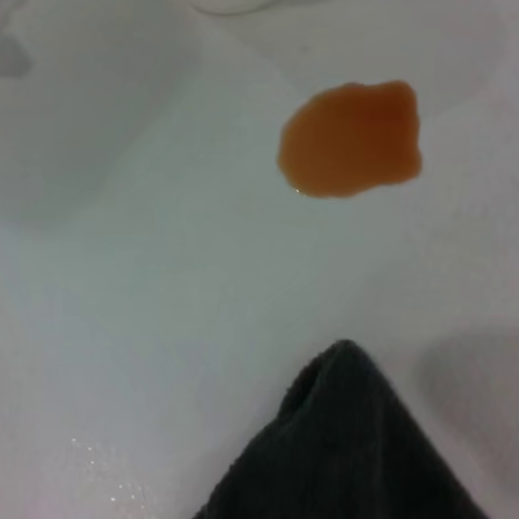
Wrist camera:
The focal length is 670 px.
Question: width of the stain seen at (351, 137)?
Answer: My estimate is 1.8 inches.

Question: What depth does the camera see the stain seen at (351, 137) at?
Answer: Approximately 9.1 inches.

